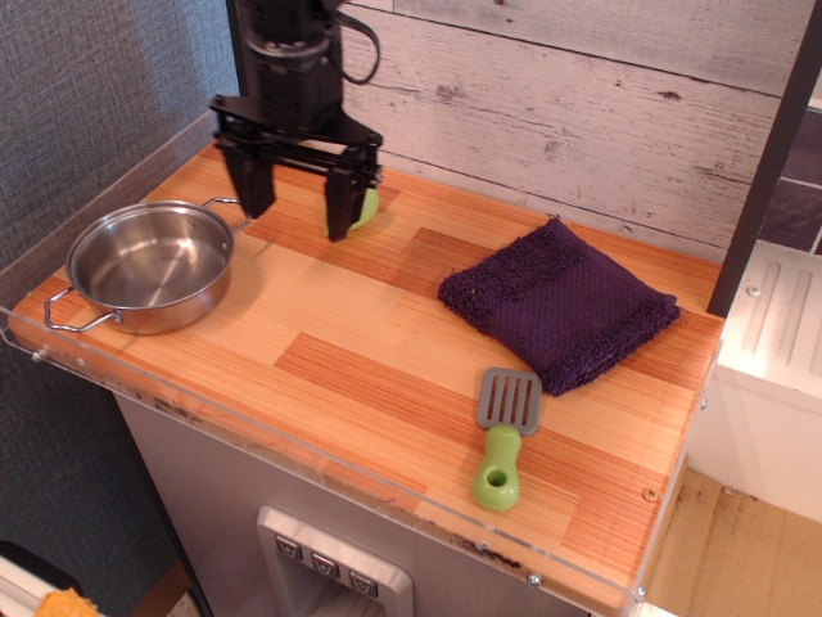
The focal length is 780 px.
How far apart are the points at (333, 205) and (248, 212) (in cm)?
6.0
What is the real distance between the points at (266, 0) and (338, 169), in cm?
8.9
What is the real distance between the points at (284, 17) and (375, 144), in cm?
7.6
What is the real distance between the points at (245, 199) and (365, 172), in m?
0.08
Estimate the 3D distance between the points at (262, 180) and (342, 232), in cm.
6.3
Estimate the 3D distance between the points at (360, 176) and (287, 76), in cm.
6.4
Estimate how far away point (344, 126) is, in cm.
41.6
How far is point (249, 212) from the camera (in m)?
0.46
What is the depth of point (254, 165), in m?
0.45
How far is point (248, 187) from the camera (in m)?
0.45
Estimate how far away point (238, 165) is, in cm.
43.5
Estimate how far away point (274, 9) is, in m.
0.37
